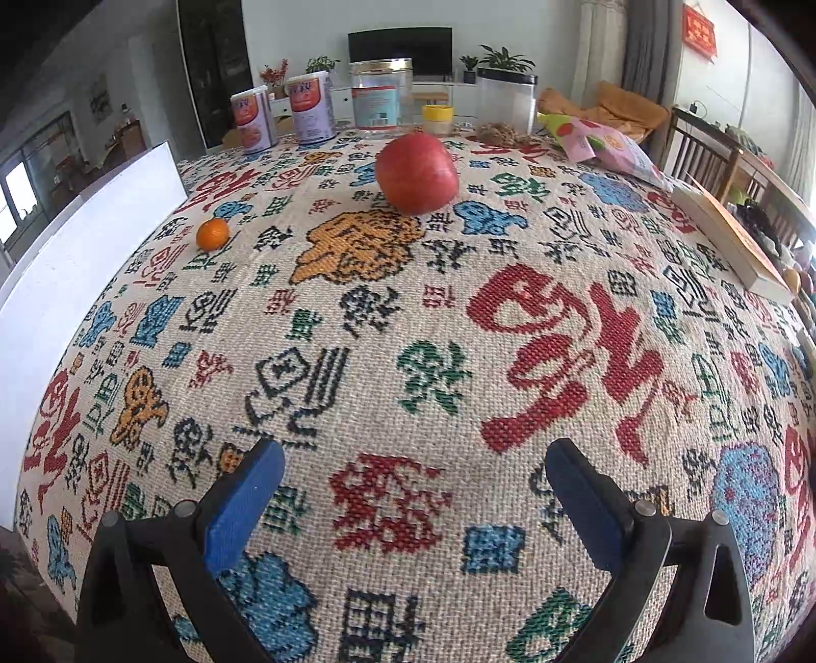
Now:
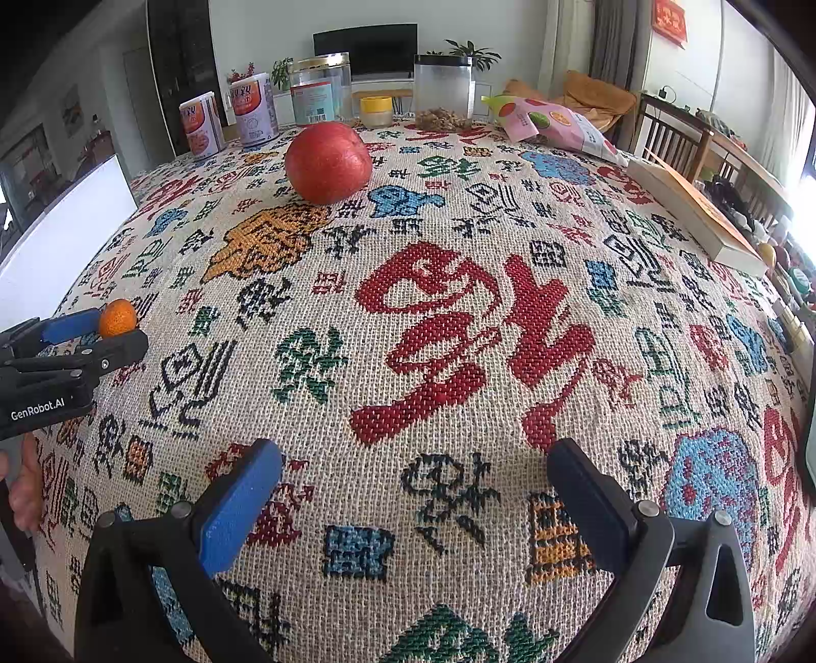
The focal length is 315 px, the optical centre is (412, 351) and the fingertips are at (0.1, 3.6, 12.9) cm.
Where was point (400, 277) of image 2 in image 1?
[504, 297]
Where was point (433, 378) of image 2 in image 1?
[547, 393]
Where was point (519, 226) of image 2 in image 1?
[597, 255]
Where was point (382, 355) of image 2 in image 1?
[502, 371]
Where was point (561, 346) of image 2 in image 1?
[639, 368]
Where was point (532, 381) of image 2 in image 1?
[620, 398]
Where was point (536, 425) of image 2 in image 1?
[626, 435]
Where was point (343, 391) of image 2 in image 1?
[472, 404]
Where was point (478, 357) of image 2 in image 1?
[580, 376]
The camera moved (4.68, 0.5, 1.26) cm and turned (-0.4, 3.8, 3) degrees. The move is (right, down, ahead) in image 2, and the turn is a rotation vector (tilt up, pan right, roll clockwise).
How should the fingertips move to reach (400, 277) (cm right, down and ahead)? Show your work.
In image 1: (504, 297)
Lens distortion: small
Without the rotation = (504, 297) rotated by (0.4, -3.8, -3) degrees = (479, 292)
Disparity in x = 479 - 400 = 79 px
Pixels from centre = 479 - 412 = 67 px
Depth = (focal length * move right - pixels from centre * move ahead) / disparity = (315 * 4.68 - 67 * 1.26) / 79 = (1474.2 - 84.42) / 79 = 1389.78 / 79 = 17.6 cm
Right of the camera = (x - centre x) * depth / focal length = (400 - 412) * 17.6 / 315 = -0.7 cm
Down from the camera = (y - centre y) * depth / focal length = (277 - 351) * 17.6 / 315 = -4.1 cm
From the fingertips = (right, down, depth) - fingertips = (-0.7, -4.1, 17.6) - (0.1, 3.6, 12.9) = (-0.8, -7.7, 4.7) cm
If I closed now, would that point be between the fingertips? no
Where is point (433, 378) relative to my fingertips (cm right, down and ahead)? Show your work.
In image 1: (547, 393)
Lens distortion: too large to triangulate
Depth by eye: about 13.0 cm
Right of the camera = (x - centre x) * depth / focal length = (433 - 412) * 13.0 / 315 = 0.9 cm
Down from the camera = (y - centre y) * depth / focal length = (378 - 351) * 13.0 / 315 = 1.1 cm
From the fingertips = (right, down, depth) - fingertips = (0.9, 1.1, 13.0) - (0.1, 3.6, 12.9) = (0.8, -2.5, 0.1) cm
If I closed now, would that point be between the fingertips? no
